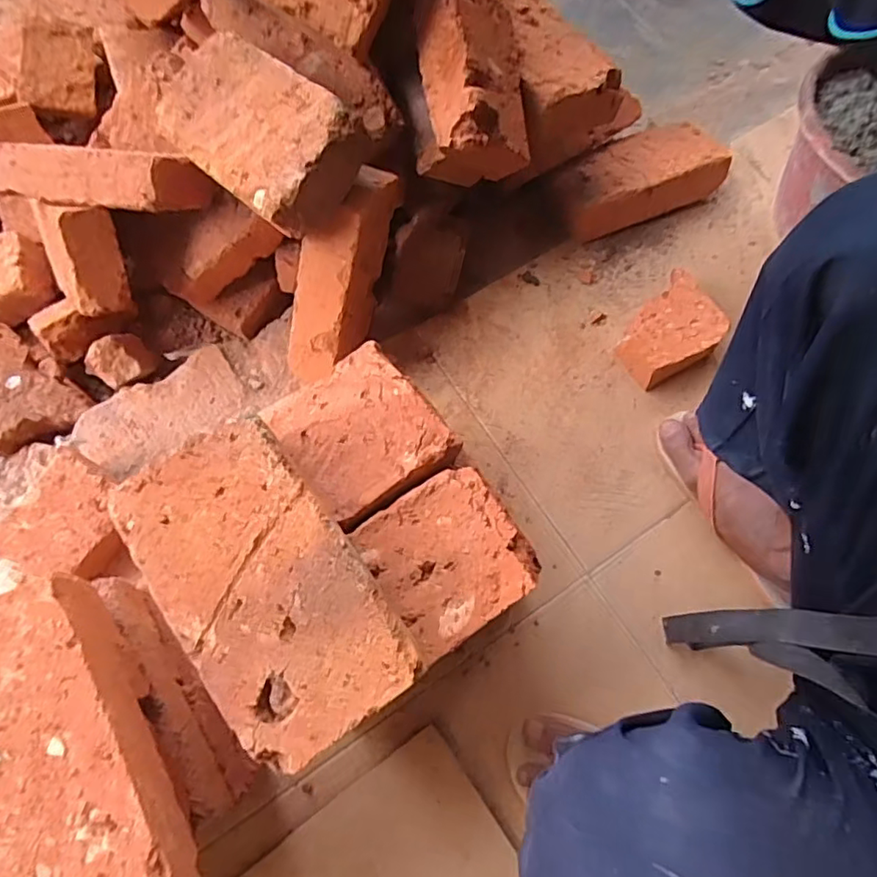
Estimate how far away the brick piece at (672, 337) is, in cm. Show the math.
Edge pixels: (707, 294), (634, 381)
Actual size ≈ 12.6 cm
Size in the image = √((707 - 634)² + (381 - 294)²) = 114 px
Focal length ≈ 580 px
Distance from the camera = focal length × actual size / size in the image = 580 × 12.6 / 114 = 64.1 cm
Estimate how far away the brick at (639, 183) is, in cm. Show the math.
Edge pixels: (556, 210), (725, 146)
Actual size ≈ 22.1 cm
Size in the image = √((725 - 556)² + (210 - 146)²) = 181 px
Distance from the camera = focal length × actual size / size in the image = 580 × 22.1 / 181 = 70.8 cm
